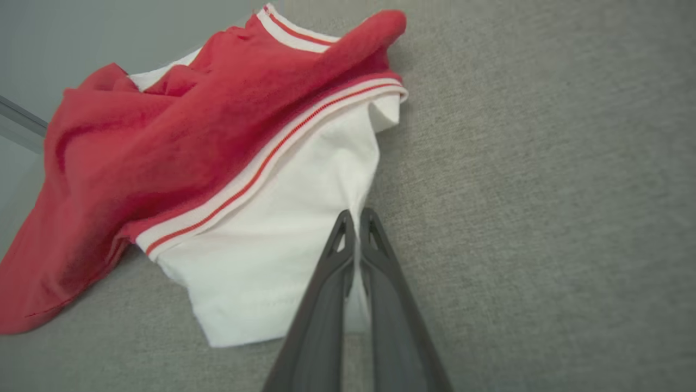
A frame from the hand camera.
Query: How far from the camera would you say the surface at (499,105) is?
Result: about 11.8 cm
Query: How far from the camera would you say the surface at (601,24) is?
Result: about 11.6 cm
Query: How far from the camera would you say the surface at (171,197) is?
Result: about 14.2 cm
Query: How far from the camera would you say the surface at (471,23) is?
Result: about 14.6 cm
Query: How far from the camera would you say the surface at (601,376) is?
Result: about 7.5 cm
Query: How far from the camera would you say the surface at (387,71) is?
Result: about 14.4 cm
